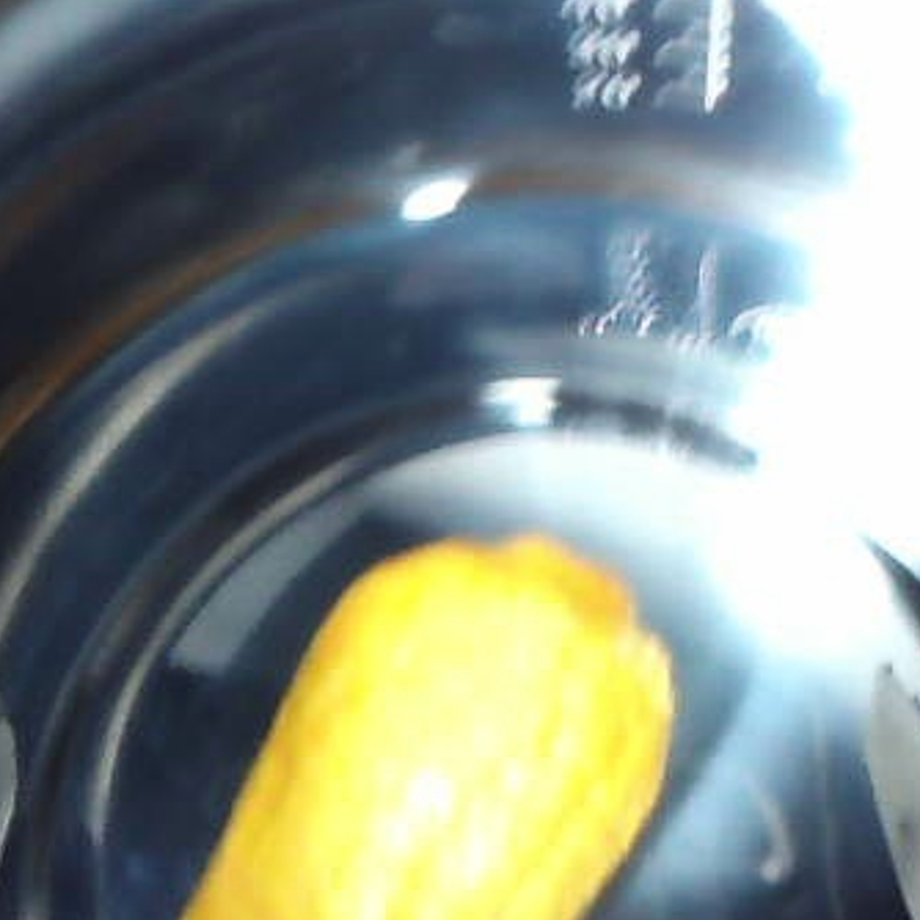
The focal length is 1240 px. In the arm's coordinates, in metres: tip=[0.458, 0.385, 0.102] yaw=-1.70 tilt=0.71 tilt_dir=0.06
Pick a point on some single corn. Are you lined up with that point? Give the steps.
Single corn: at (417, 855)
Spot straight below the gripper: (450, 728)
Offset right in the image ~ -0.001 m
Offset up in the image ~ -0.013 m
Image right, in the arm's axes = (cos(yaw), sin(yaw)) = (cos(-1.70), sin(-1.70)) = (-0.129, -0.992)
Image up, in the arm's axes = (-sin(yaw), cos(yaw)) = (0.992, -0.129)
Move = offset right * image right + offset up * image up = -0.001 * (-0.129, -0.992) + (-0.013) * (0.992, -0.129) = (-0.013, 0.003) m
Target = tip + move = (0.458, 0.385) + (-0.013, 0.003) = (0.445, 0.388) m
Distance to move = sqrt((-0.013)**2 + 0.003**2) = 0.013 m
Lined up (within 0.02 m)? 0.013 < 0.02, so yes
